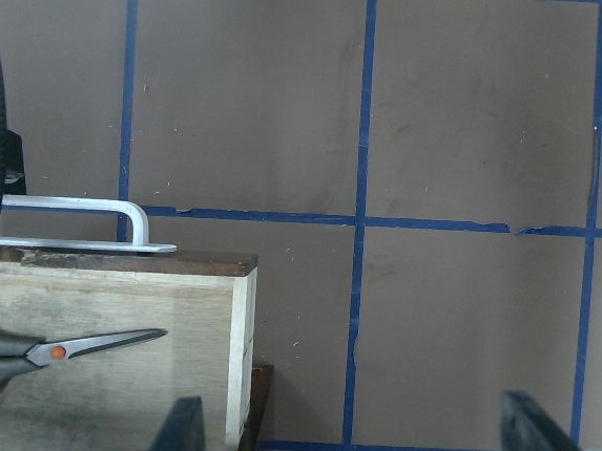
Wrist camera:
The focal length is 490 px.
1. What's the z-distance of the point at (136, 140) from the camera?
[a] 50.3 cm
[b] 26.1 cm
[a]
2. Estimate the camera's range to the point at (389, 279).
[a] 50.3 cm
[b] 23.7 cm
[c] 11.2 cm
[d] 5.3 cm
[a]
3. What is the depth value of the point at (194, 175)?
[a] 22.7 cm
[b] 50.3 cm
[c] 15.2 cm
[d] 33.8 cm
[b]
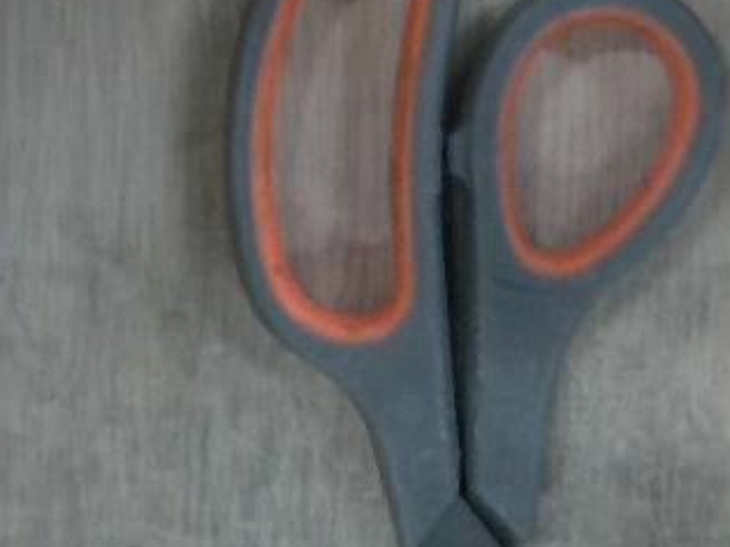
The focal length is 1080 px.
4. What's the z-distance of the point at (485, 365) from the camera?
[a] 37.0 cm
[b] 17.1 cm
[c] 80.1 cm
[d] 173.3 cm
[b]
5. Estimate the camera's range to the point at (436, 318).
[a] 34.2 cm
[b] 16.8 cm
[b]
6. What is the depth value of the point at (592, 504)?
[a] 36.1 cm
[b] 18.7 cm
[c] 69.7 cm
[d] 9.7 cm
[b]
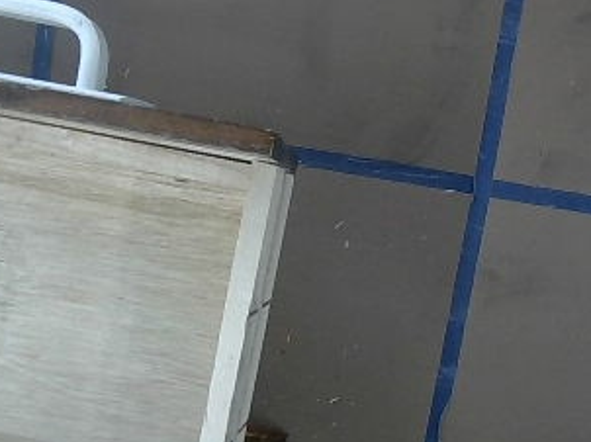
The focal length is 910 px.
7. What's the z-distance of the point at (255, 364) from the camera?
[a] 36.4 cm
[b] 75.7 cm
[a]
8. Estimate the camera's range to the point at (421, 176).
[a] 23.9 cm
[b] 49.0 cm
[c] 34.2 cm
[b]
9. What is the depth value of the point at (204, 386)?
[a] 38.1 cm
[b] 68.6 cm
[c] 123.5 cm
[a]
